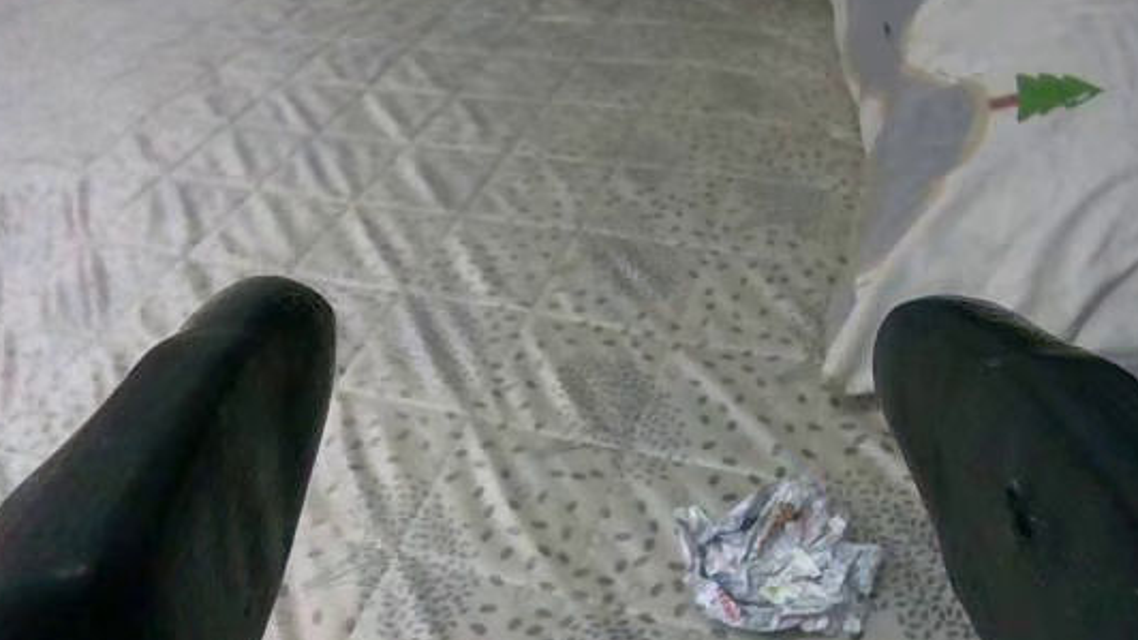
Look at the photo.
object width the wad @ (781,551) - 9.4 cm
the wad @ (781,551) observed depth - 41.5 cm
